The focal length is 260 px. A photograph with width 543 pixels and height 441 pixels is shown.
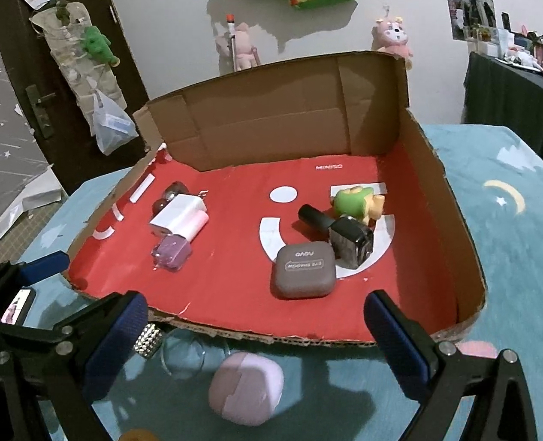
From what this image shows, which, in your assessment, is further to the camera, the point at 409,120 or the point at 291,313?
the point at 409,120

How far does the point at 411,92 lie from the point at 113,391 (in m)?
1.482

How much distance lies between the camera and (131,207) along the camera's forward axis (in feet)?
1.049

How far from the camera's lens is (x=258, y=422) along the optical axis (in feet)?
0.411

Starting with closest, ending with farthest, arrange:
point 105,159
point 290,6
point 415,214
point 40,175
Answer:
point 415,214 < point 40,175 < point 290,6 < point 105,159

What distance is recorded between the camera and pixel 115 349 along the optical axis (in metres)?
0.073

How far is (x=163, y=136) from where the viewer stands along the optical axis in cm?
37.7

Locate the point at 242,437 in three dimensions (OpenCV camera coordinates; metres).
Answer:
(-0.016, 0.145, 0.130)

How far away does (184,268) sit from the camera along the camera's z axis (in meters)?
0.256

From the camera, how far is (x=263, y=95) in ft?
1.009

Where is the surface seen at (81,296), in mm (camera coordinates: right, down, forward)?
(-237, 98, 258)

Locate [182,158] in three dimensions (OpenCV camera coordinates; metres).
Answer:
(-0.143, -0.100, 0.399)

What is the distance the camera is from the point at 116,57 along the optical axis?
39.61 inches

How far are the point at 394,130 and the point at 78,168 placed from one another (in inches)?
48.12

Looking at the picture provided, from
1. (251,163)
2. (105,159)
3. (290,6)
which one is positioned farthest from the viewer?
(105,159)

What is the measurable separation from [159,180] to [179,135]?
7.7cm

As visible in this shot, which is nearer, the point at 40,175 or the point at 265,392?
the point at 265,392

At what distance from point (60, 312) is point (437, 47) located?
1573mm

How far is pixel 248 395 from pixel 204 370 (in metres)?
0.054

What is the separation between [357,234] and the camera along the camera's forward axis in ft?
0.645

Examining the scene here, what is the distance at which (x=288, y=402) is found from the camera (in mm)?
146

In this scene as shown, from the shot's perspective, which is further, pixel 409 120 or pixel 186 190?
pixel 186 190

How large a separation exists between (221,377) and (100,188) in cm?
52.2
